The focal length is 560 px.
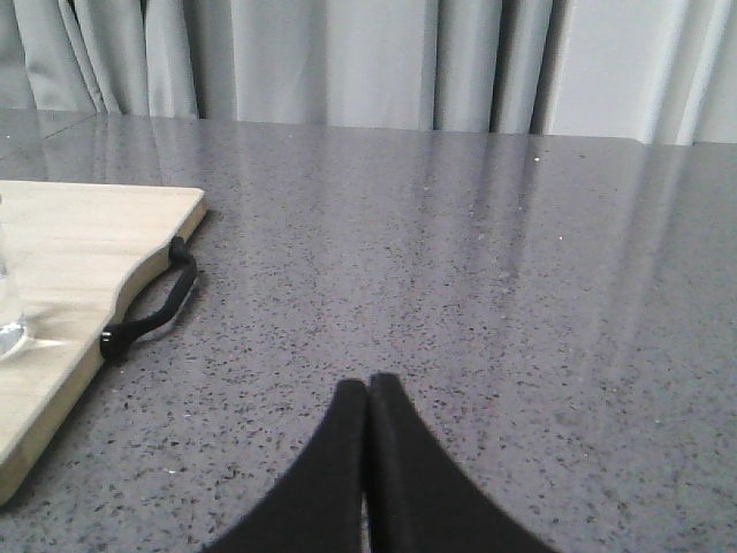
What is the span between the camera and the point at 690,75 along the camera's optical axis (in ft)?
2.21

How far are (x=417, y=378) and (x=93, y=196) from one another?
10.82 inches

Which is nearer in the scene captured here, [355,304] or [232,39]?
[355,304]

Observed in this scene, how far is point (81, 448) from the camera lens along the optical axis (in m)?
0.21

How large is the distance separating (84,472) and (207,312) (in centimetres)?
11.2

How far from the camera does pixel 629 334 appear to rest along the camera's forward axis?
29.7 cm

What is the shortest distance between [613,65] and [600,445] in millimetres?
593

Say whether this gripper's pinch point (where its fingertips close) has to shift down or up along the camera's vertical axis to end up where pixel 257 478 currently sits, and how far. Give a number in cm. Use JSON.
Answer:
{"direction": "down", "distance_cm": 4.3}

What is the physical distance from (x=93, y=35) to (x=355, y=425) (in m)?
0.71

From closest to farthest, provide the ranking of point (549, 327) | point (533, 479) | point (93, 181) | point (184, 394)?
1. point (533, 479)
2. point (184, 394)
3. point (549, 327)
4. point (93, 181)

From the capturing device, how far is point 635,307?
32.5cm

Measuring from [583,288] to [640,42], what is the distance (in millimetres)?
471

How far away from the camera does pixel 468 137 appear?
691mm

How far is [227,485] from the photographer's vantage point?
0.20m

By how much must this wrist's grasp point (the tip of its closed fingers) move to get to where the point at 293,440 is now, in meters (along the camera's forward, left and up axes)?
(0.099, 0.031, -0.036)

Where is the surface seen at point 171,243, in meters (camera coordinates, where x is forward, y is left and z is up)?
(0.337, 0.120, 0.013)

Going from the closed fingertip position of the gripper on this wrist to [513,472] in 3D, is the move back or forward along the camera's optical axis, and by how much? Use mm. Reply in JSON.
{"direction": "forward", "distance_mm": 90}

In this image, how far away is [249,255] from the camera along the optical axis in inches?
14.31

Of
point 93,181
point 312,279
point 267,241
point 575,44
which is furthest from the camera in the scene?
point 575,44

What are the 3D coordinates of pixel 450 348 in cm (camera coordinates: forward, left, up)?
(27.8, -3.8, -4.1)

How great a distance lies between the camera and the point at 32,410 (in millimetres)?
198

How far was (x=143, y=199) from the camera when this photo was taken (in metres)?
0.39

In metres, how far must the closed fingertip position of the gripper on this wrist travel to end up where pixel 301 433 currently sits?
0.11

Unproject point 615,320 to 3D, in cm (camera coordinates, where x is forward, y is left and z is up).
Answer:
(30.9, -13.2, -3.1)

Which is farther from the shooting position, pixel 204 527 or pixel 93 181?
pixel 93 181

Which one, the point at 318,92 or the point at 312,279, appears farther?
the point at 318,92

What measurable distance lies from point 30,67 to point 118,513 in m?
0.69
